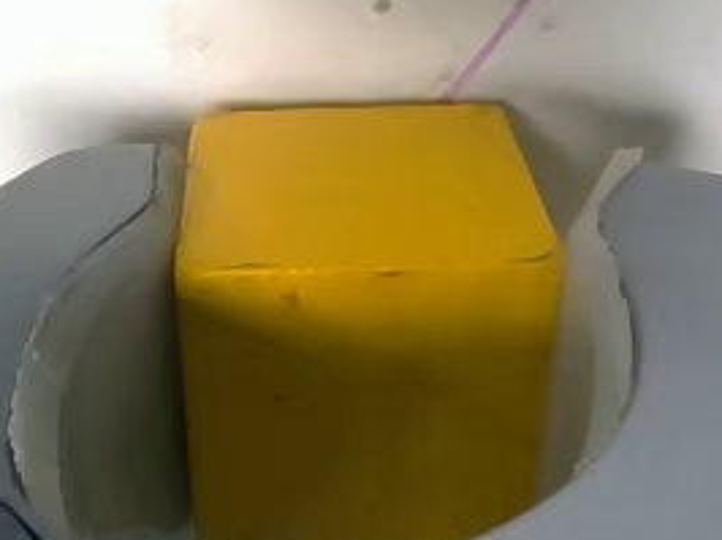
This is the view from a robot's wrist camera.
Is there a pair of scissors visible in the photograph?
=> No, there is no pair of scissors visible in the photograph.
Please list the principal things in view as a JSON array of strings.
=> ["yellow block", "two grey gripper fingers", "pale surface", "purple line"]
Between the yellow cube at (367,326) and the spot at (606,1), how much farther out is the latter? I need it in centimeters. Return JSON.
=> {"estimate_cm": 4}
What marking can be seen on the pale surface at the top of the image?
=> A thin purple line
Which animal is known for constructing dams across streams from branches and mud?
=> The beaver is known for constructing dams across streams from branches and mud.
